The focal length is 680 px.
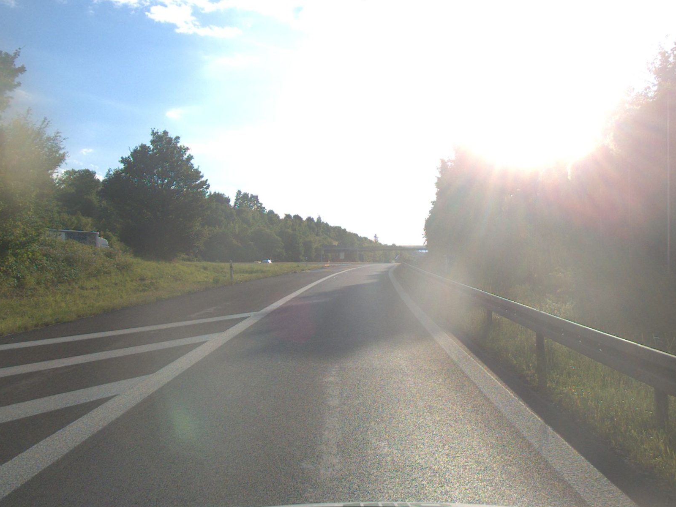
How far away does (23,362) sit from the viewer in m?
9.11

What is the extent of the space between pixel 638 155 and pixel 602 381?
1297 cm

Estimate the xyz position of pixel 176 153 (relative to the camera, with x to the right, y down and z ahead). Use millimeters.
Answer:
(-9860, -5839, 41956)

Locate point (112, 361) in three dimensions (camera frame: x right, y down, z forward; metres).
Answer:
(-2.96, 1.36, 9.08)

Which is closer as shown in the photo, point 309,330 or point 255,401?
point 255,401

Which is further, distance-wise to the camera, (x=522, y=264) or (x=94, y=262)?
(x=94, y=262)

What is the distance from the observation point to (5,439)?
17.7ft

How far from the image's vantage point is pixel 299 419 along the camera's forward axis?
6.12 metres

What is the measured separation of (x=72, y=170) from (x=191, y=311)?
433 inches

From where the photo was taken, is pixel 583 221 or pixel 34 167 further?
pixel 583 221

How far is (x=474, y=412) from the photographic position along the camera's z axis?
6297 mm

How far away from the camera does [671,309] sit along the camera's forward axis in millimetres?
12213

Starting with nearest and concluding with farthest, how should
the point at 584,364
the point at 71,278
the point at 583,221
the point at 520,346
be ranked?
the point at 584,364 < the point at 520,346 < the point at 71,278 < the point at 583,221

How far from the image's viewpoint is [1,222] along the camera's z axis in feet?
63.1

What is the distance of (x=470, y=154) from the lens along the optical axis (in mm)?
57469

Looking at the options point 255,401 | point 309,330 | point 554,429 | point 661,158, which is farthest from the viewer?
point 661,158

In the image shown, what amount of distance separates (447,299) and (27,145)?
1601 cm

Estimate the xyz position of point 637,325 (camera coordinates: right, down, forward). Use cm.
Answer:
(551, 126, 1236)

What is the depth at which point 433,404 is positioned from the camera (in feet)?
22.4

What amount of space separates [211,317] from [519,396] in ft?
30.4

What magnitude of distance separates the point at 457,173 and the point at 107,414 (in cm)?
5225

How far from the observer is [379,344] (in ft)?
36.4

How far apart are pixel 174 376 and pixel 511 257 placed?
21.3 m
